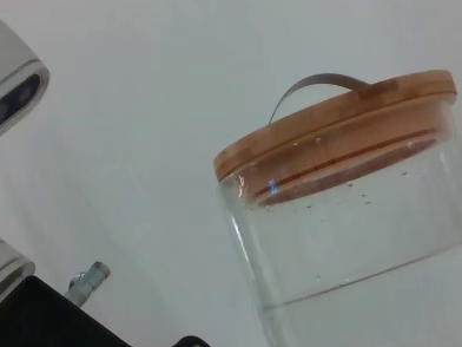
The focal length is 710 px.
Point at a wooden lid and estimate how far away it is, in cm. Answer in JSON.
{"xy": [361, 104], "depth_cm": 36.0}
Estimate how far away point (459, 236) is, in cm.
37.7
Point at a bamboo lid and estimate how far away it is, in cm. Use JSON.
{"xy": [374, 125], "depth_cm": 36.2}
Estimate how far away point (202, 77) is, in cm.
75.1
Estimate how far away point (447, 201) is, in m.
0.381
